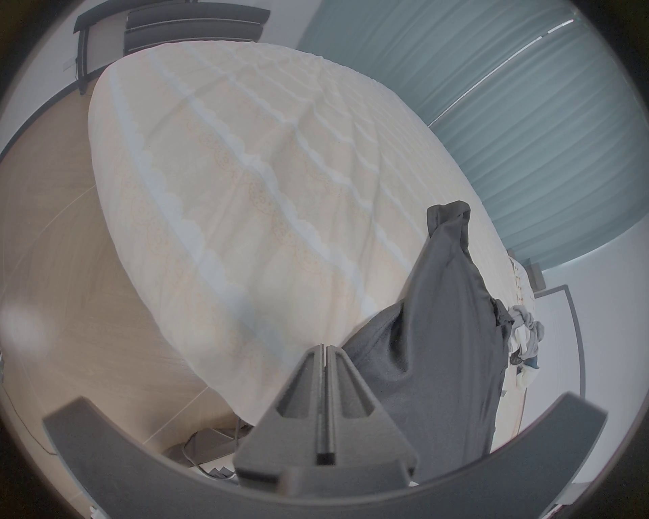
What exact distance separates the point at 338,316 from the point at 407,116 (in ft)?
3.054

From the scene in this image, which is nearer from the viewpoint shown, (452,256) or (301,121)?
(301,121)

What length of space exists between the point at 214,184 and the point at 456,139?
5.594ft

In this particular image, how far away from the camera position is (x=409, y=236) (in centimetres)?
21.3

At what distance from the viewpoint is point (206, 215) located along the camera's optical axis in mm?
104

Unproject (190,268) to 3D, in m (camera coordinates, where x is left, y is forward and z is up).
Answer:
(0.084, 0.094, -0.006)

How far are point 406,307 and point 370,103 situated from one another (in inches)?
21.18

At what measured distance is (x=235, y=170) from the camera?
123mm

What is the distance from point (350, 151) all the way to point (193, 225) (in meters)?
0.206

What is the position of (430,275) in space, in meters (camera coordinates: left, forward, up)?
(-0.128, 0.191, -0.019)

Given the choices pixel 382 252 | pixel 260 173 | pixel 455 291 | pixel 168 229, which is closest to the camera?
pixel 168 229

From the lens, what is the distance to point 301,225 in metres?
0.138

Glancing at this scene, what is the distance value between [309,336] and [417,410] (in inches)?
5.68

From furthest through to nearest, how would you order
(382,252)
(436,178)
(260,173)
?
(436,178) > (382,252) > (260,173)

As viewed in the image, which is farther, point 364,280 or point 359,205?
point 359,205

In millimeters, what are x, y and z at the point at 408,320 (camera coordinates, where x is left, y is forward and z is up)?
(-74, 141, -54)

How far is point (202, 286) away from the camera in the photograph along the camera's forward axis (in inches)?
3.76

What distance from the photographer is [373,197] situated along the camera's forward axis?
0.649 feet

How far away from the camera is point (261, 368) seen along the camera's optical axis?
9.9 cm

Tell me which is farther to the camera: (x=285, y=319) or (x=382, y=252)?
(x=382, y=252)

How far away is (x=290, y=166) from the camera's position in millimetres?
151

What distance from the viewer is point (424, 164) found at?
0.385 meters

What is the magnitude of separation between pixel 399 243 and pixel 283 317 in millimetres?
155
